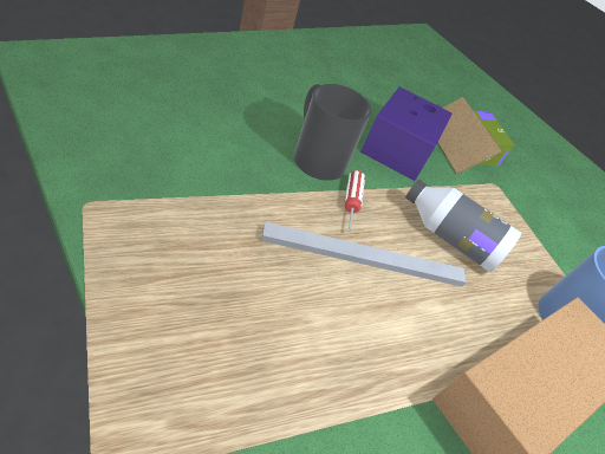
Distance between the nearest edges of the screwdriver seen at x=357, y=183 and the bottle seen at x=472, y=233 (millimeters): 55
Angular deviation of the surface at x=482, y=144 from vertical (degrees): 46
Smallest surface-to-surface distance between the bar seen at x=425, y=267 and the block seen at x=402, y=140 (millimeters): 156
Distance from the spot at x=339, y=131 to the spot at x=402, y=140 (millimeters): 122
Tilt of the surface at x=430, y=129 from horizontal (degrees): 0
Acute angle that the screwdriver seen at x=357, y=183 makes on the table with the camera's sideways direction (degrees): 80
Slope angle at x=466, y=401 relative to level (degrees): 90
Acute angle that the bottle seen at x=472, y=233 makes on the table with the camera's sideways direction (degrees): 37
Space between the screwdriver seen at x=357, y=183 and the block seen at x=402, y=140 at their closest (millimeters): 64
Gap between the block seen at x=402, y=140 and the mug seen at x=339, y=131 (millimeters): 36
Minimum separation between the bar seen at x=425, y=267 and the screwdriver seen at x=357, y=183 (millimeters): 15
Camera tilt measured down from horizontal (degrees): 46
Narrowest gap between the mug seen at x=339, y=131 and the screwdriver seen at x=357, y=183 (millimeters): 9
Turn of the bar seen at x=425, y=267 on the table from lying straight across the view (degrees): 5
